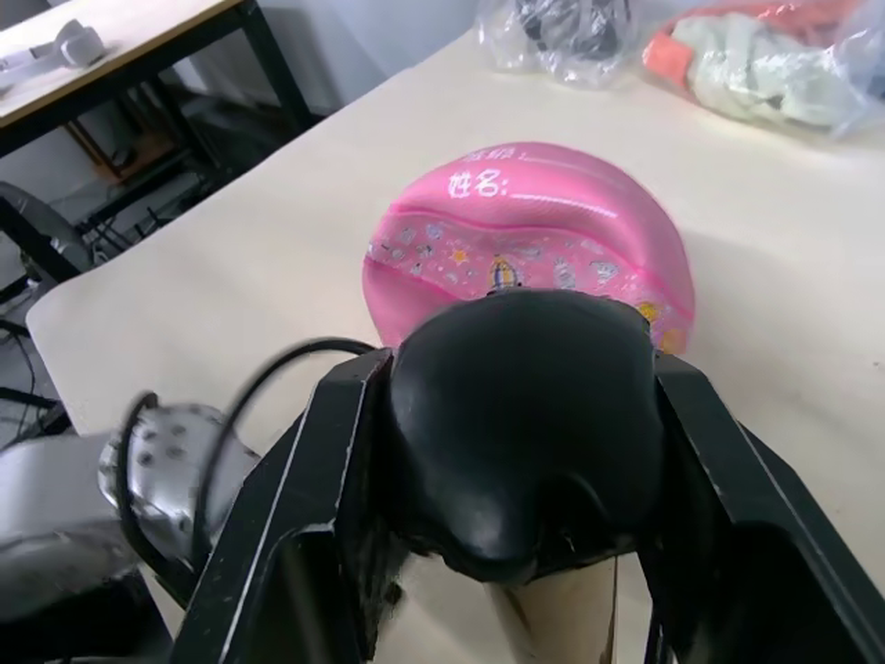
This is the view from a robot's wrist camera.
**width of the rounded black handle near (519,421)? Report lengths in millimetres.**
33 mm

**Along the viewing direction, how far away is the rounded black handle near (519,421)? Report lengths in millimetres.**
63 mm

